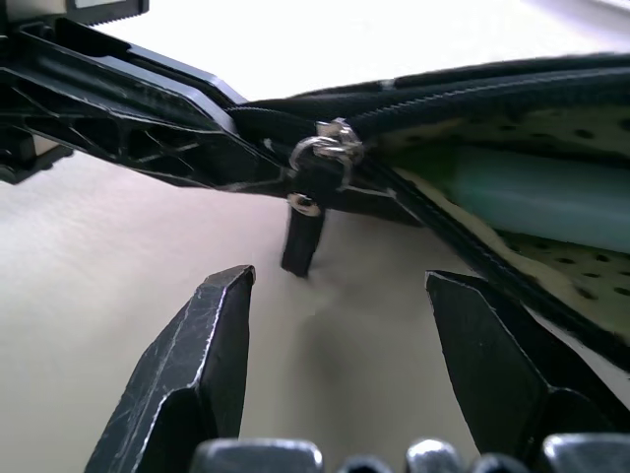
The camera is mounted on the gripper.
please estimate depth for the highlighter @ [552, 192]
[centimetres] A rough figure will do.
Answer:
7 centimetres
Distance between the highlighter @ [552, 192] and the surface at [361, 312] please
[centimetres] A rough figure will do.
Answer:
6 centimetres
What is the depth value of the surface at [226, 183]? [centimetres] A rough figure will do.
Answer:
10 centimetres
